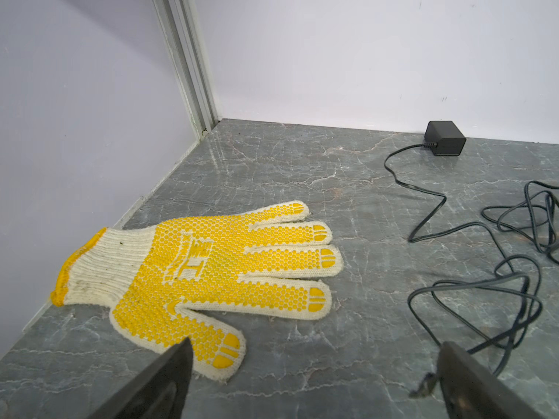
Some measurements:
Relative to the claw's center line in the wrist camera, how far up or down is the black adapter seen at [442, 134]?
Up 3.1 centimeters.
Which way should I jog the tool to line it up with the glove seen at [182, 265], left or right?
Left.
gripper pushed 20 centimeters where it points... still short of the glove?
No.
what sideways move puts the gripper in line with the black adapter seen at [442, 134]?
Right 18.5 centimeters.
What's the forward offset of the black adapter seen at [442, 134] from the fingertips along the tool axis?
28.3 centimeters.
